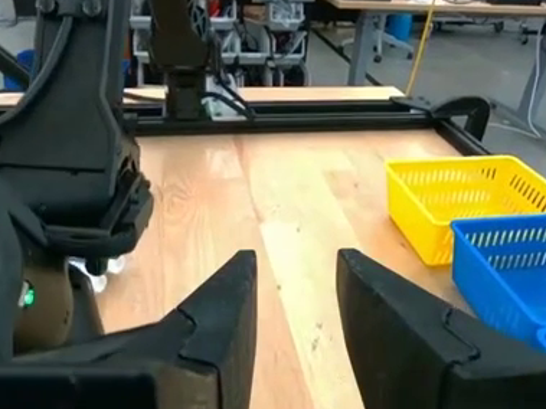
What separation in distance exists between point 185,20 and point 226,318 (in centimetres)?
48.9

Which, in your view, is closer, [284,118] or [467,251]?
[467,251]

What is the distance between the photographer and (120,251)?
20.3cm

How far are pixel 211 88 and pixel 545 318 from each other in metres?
0.48

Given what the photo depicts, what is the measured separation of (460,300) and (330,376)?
14.3cm

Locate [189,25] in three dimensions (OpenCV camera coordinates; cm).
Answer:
(-9.4, -20.1, 50.9)

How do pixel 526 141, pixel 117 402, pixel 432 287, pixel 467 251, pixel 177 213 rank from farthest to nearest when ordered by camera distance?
1. pixel 526 141
2. pixel 177 213
3. pixel 432 287
4. pixel 467 251
5. pixel 117 402

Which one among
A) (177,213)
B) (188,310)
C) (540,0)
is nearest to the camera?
(188,310)

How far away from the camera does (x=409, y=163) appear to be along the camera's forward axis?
0.49 metres

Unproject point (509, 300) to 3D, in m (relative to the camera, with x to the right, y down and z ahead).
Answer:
(0.159, 0.065, 0.324)

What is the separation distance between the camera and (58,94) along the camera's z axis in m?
0.22

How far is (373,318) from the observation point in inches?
3.26

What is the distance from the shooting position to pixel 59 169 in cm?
21.0

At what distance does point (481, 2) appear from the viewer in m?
2.27

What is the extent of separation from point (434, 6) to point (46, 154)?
2.22m

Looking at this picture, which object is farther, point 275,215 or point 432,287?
point 275,215

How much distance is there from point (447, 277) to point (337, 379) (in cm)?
15.7

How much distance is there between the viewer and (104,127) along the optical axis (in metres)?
0.21

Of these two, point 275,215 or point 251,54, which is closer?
point 275,215

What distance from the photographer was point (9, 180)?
0.685 feet

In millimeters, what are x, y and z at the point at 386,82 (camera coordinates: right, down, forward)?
(822, -885, 3386)

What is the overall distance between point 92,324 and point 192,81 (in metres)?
0.44

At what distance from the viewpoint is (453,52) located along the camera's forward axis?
4233 mm
